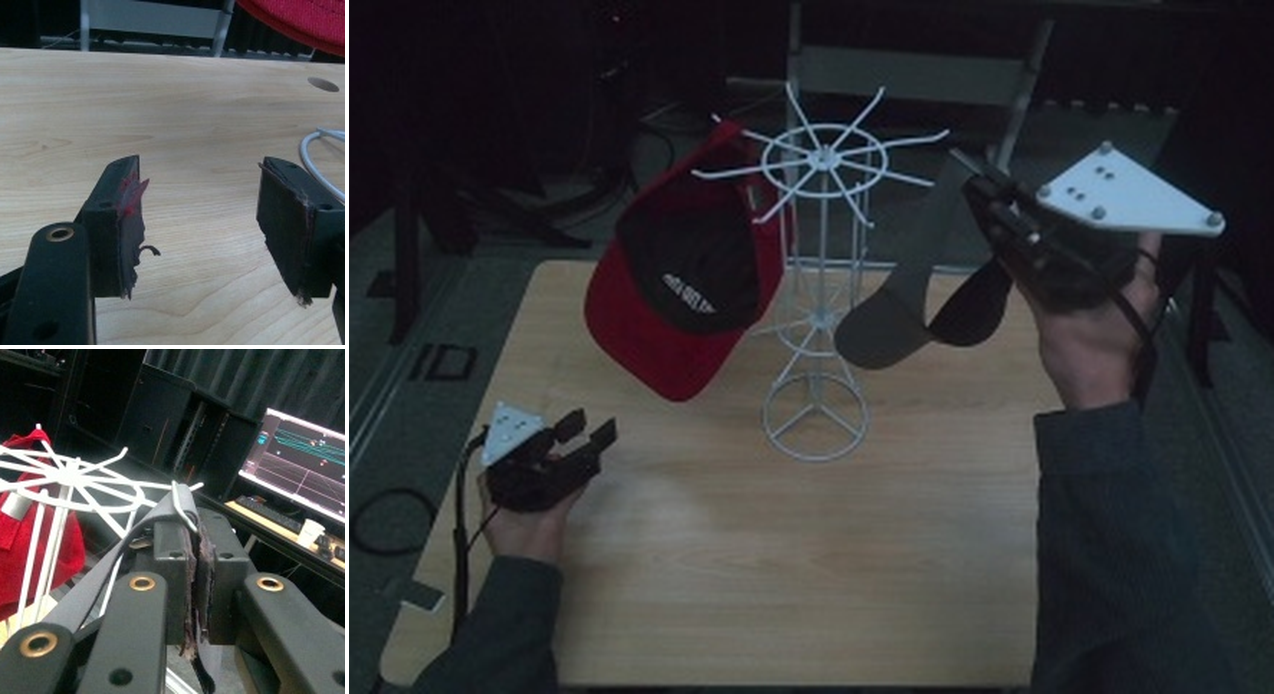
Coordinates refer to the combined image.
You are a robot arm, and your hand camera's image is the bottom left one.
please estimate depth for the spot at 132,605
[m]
0.064 m

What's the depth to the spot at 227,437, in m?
1.908 m

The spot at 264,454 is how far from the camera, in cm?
153.7 cm

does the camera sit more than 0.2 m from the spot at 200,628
no

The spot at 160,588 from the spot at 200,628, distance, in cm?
2.4 cm

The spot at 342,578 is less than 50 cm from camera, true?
no

